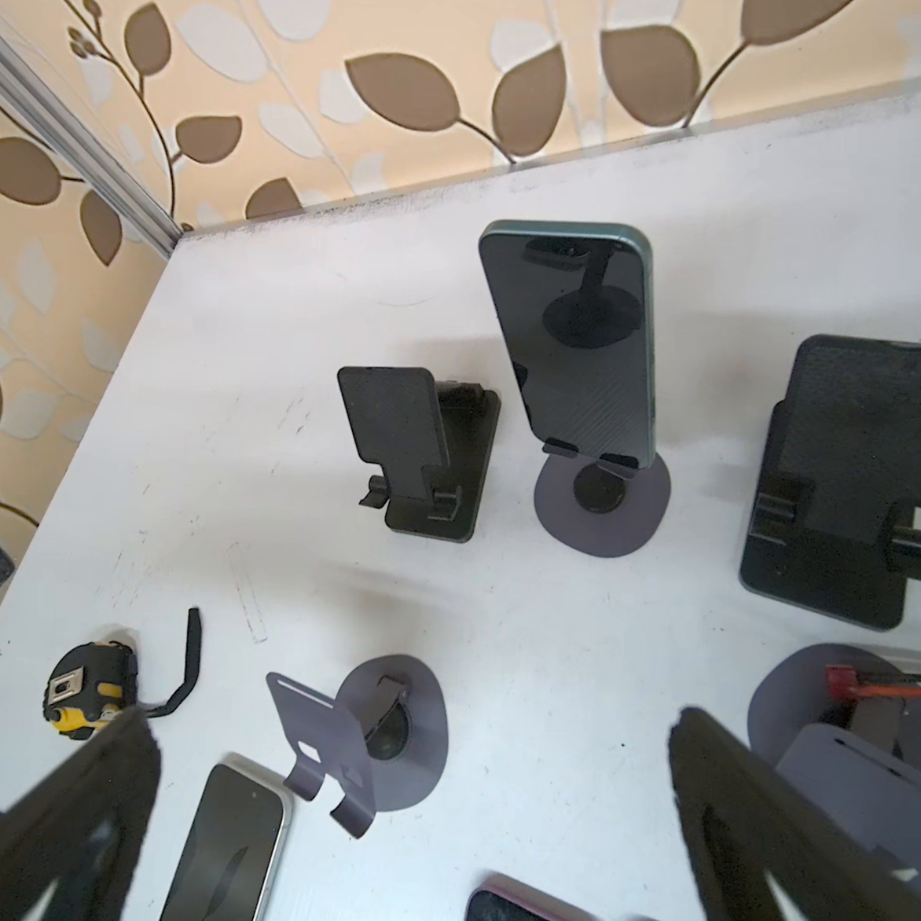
Going by the photo, to move the grey round-based phone stand @ (601, 501) to where the tape measure @ (85, 684) is, would you go right or left?

Left.

Is the tape measure @ (85, 684) down or up from the grey round-based phone stand @ (601, 501), going by the image?

Down.

Would the gripper fingertips overshoot the grey round-based phone stand @ (601, 501) given a forward move of 400 mm?

Yes.

